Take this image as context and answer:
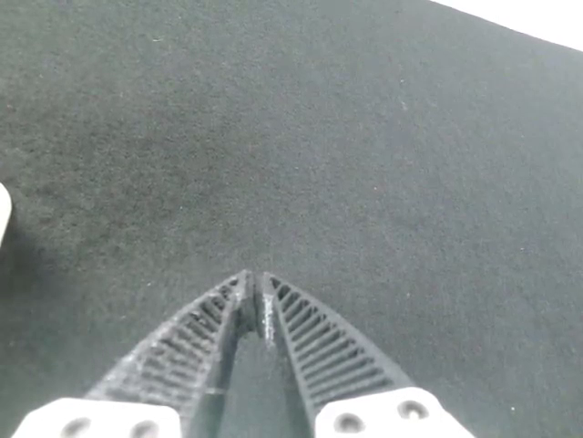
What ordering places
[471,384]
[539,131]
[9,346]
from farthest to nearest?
1. [539,131]
2. [471,384]
3. [9,346]

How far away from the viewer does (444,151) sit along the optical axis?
0.295m

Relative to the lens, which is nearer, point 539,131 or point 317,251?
point 317,251

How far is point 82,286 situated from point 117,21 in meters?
0.175

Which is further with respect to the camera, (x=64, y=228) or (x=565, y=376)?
(x=565, y=376)

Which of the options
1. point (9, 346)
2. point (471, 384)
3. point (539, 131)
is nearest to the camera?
point (9, 346)

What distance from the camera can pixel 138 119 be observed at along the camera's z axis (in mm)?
218

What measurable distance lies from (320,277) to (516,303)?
0.429 feet

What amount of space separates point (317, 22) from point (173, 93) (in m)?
0.146

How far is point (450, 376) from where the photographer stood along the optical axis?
0.209 metres

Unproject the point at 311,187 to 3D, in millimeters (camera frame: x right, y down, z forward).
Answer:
(6, -18, 237)

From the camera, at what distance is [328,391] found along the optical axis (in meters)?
0.090

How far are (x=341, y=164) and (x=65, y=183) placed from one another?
14.9 centimetres

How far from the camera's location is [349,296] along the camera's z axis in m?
0.210

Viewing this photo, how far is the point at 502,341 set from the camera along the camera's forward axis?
0.763 feet

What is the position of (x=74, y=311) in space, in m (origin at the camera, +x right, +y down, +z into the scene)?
(-0.088, 0.036, 0.160)

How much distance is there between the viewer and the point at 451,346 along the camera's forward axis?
8.59 inches

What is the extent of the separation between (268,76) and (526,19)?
31.6 cm

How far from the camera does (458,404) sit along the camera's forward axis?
20.2 centimetres

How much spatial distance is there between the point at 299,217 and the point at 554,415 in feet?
0.569

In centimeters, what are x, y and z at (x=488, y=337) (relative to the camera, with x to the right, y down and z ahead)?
(10.5, 6.6, 23.1)

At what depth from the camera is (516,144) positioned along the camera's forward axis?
0.327 metres

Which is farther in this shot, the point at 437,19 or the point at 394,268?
the point at 437,19
